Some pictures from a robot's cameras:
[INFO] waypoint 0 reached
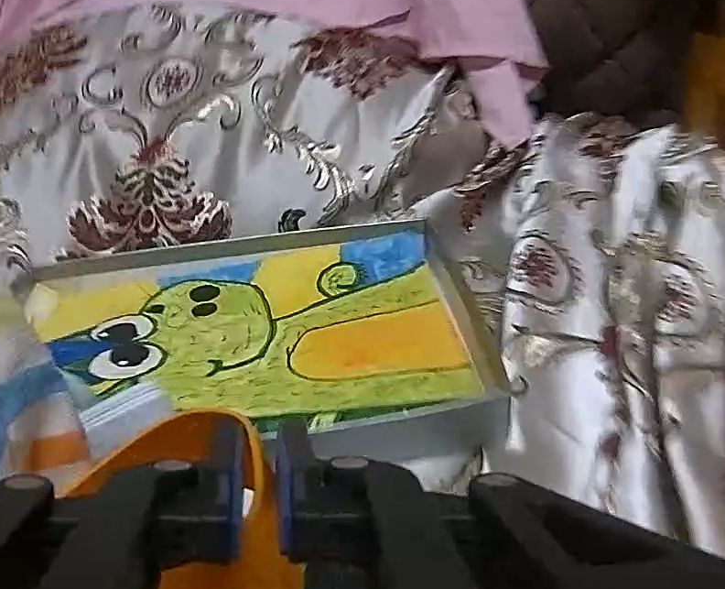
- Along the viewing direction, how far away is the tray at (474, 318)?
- 42.6 cm
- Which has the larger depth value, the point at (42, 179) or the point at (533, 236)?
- The point at (42, 179)
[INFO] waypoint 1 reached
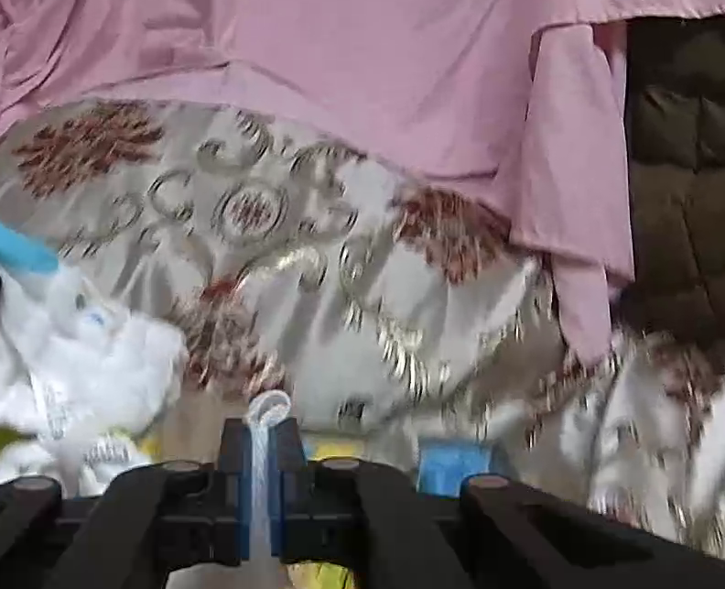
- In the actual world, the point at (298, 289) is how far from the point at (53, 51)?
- 62.3 cm
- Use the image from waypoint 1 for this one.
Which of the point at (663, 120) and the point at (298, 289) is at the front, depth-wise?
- The point at (298, 289)
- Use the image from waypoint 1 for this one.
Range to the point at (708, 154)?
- 62.9 cm
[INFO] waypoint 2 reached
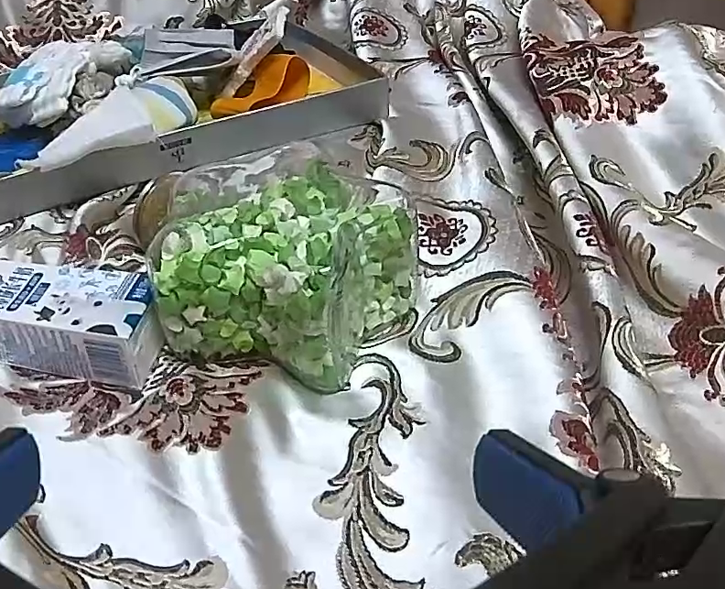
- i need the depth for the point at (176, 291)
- 32.6 cm
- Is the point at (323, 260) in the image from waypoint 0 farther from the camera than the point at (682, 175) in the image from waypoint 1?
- No
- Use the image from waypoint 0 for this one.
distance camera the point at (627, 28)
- 60.0 cm
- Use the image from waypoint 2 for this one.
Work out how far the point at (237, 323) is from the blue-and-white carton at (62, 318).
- 9.0 cm
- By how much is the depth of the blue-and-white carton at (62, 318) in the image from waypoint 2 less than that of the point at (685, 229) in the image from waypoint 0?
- 8.3 cm
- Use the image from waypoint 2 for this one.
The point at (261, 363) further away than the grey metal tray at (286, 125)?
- No
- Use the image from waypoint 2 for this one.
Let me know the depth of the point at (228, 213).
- 36.0 cm
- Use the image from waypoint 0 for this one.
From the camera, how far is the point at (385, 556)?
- 7.3 cm
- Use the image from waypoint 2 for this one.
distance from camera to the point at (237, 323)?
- 33.8 cm
